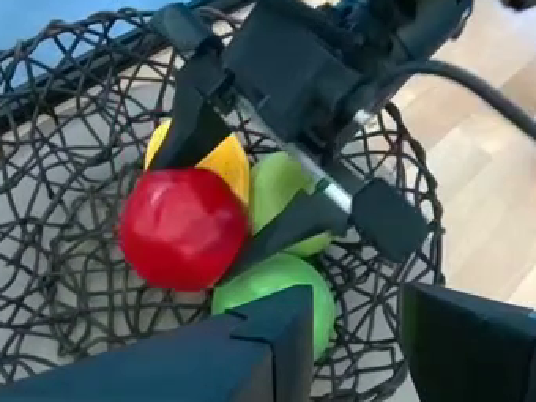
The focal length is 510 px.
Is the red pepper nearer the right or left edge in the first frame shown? left
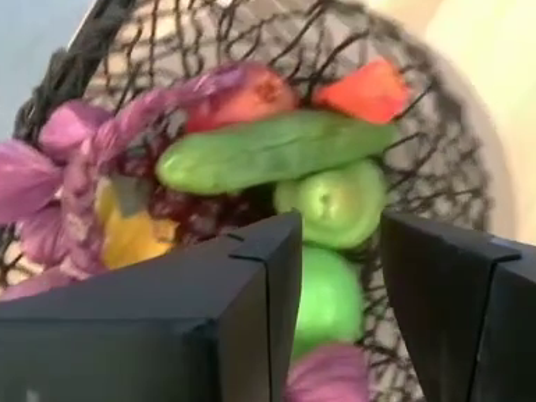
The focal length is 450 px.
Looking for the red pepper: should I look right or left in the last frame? right
